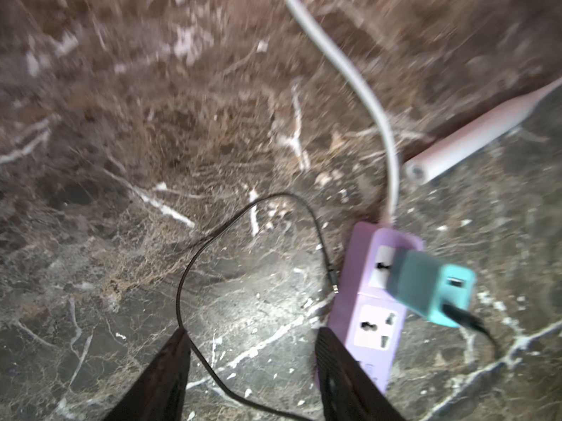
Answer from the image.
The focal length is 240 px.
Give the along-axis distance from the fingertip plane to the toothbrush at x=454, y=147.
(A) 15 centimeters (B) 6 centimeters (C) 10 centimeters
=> (A)
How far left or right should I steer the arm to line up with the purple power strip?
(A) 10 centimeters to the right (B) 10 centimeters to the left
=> (A)
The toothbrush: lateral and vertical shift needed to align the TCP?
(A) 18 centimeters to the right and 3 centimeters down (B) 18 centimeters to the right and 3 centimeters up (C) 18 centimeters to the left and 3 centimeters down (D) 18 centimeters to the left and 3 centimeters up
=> (B)
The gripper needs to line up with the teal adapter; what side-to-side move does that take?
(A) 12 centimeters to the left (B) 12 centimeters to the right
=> (B)
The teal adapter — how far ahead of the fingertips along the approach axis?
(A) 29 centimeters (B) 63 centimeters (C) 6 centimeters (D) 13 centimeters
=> (C)
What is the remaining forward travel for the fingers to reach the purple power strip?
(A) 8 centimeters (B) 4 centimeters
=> (A)
